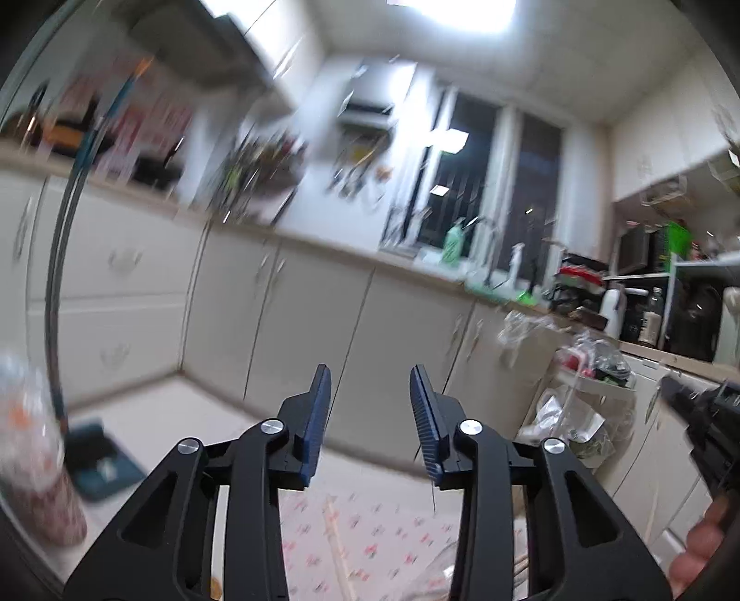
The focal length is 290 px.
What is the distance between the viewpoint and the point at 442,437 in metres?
0.08

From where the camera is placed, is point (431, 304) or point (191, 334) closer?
point (431, 304)

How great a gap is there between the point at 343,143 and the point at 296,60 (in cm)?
67.9

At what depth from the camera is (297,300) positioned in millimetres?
1038

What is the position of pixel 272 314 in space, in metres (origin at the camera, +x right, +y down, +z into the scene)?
(-0.369, 0.051, 1.053)

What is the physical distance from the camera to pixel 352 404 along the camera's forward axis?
1.03 m

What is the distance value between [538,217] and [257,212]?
172.5cm

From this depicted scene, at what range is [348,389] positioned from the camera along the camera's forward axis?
103.2 cm

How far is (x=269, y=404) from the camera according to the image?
42.66 inches

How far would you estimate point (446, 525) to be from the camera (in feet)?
0.94

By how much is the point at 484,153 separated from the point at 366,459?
6.161ft

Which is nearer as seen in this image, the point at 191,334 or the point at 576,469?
the point at 576,469

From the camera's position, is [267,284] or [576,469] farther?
[267,284]

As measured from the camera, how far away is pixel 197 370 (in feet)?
3.69

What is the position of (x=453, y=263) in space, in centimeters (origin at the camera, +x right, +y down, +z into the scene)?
(46.9, -20.9, 153.1)

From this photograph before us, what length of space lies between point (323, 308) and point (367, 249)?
2.068 feet

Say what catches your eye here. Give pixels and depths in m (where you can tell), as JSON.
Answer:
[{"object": "dustpan", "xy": [100, 463]}, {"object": "chopstick", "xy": [336, 541], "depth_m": 0.229}, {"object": "cherry-print cloth", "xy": [370, 546], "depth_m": 0.234}, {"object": "patterned bin", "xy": [37, 472]}]

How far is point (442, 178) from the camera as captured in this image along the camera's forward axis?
63.80 inches
